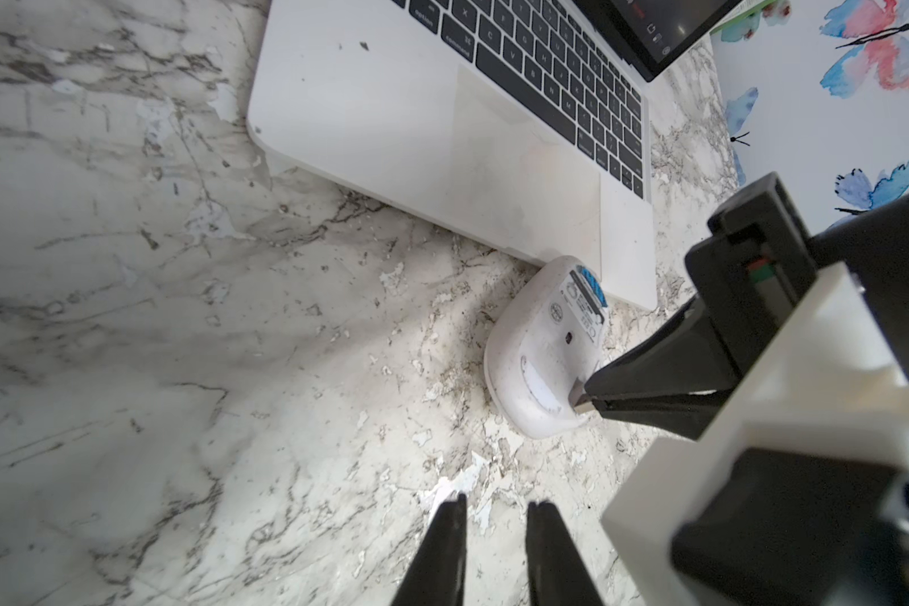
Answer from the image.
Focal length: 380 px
### If your eyes travel down the frame, which of the trackpad seen at column 522, row 192 or the laptop seen at column 451, row 86 is the final one they meet?
The trackpad.

### Suppose the wrist-camera picture is spun 180 degrees. Of the trackpad seen at column 522, row 192 or the laptop seen at column 451, row 86, which ends up closer to the image's bottom?
The laptop.

